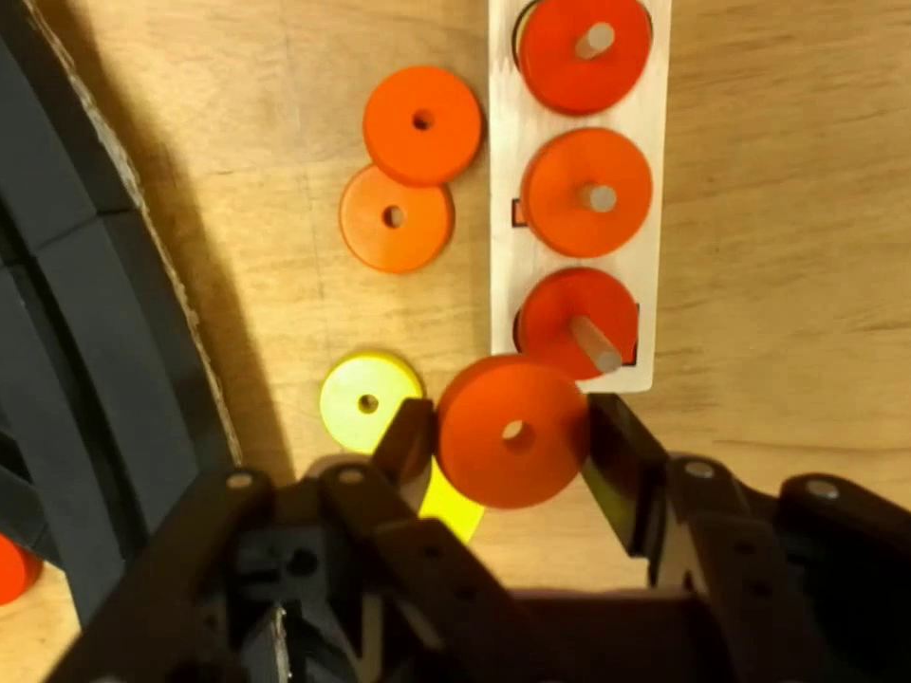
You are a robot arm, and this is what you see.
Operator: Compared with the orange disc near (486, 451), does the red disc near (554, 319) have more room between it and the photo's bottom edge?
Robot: yes
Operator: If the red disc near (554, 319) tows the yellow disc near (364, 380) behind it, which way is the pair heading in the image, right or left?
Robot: right
